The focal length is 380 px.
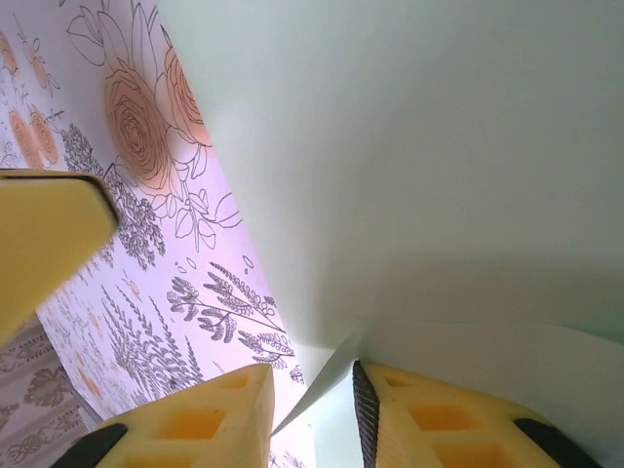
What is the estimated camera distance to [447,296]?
0.068 meters

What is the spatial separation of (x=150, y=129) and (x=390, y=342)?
9.4 centimetres

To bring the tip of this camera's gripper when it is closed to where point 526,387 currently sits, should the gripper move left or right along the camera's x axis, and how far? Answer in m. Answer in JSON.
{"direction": "right", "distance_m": 0.035}

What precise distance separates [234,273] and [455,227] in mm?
73

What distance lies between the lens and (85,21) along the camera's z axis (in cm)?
11.8

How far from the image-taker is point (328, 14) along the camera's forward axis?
0.063 m

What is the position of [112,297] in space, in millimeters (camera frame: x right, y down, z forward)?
(-118, 38, 221)

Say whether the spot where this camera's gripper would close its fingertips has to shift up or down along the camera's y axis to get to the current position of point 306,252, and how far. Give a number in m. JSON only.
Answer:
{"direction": "up", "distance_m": 0.031}

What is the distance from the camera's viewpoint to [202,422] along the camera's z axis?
7.0 centimetres

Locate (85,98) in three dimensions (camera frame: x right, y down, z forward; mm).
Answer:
(-86, -50, 141)

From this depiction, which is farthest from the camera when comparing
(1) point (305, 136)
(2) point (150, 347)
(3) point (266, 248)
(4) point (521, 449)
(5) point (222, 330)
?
(2) point (150, 347)

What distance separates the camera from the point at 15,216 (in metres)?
0.073

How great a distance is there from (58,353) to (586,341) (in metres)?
0.631

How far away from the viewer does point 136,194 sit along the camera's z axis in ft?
0.468

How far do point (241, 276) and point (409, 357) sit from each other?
0.181 feet

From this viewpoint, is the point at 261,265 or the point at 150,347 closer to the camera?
the point at 261,265

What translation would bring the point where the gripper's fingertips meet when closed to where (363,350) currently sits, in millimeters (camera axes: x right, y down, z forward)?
(10, -8, -5)

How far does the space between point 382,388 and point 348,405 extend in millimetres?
29

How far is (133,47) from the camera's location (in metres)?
0.106

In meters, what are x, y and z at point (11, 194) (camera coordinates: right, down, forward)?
(-0.059, -0.008, 0.073)

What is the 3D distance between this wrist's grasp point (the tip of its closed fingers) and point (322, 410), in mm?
23

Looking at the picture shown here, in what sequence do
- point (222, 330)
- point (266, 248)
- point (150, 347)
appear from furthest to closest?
point (150, 347) > point (222, 330) > point (266, 248)

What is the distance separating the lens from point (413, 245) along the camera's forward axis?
2.69 inches

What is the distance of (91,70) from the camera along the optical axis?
12.9cm

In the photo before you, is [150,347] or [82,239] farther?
[150,347]

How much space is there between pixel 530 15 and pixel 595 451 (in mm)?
66
